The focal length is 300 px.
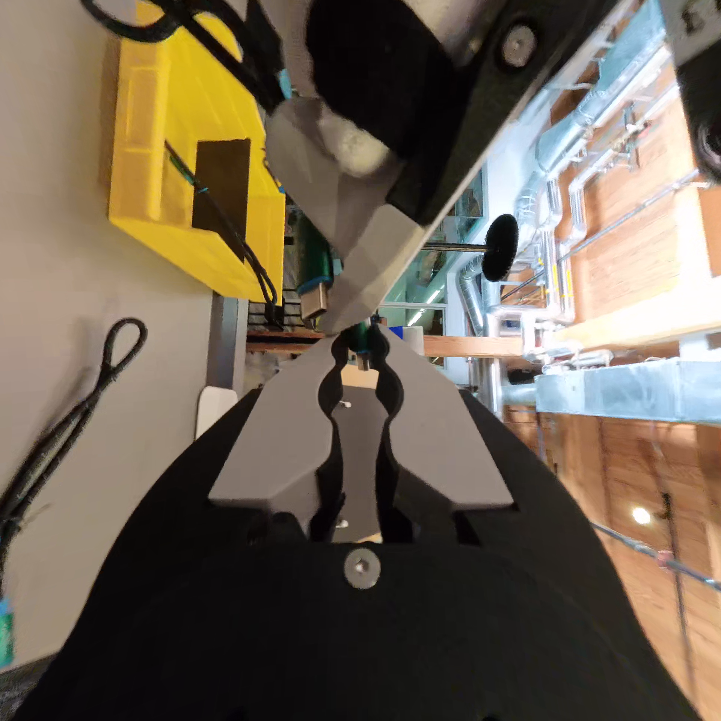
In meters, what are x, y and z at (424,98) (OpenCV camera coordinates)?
(0.015, -0.063, 0.072)

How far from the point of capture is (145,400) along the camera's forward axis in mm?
343

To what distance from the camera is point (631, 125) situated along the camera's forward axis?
7.421 feet

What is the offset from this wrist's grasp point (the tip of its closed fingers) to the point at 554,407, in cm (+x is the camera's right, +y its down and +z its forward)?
(153.3, 38.4, 223.8)

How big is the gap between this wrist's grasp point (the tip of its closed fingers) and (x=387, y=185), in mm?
75

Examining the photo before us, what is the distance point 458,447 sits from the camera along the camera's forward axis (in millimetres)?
76

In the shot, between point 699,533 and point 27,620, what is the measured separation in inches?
133.84

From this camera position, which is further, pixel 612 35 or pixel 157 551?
pixel 612 35

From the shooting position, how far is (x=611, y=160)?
8.626 feet

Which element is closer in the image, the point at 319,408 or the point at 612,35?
the point at 319,408

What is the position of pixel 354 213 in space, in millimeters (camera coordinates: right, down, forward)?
(-2, -45, 92)

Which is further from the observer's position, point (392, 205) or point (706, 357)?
point (706, 357)

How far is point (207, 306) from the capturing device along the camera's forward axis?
1.600 ft

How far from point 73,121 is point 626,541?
10.009 feet

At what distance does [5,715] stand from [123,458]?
0.177 m

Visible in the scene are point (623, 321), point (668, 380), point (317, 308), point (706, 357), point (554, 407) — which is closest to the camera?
point (317, 308)

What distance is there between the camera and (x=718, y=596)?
199.3 centimetres

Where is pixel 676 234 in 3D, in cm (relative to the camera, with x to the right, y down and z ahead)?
(243.5, -97.0, 232.8)

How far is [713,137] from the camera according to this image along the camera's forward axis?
0.323 feet

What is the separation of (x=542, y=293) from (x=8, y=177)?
167.77 inches

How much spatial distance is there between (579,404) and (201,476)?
2610 millimetres

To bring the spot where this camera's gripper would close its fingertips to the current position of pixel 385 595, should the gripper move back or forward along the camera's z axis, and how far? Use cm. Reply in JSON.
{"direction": "back", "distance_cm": 10.6}

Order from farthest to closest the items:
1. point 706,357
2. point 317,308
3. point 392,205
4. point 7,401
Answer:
point 706,357, point 7,401, point 317,308, point 392,205

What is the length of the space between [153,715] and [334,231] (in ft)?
0.341

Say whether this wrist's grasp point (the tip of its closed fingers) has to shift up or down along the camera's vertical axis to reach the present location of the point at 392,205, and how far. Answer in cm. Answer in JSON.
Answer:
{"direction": "up", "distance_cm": 2.8}

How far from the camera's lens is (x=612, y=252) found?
288.8 cm

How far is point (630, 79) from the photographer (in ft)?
6.656
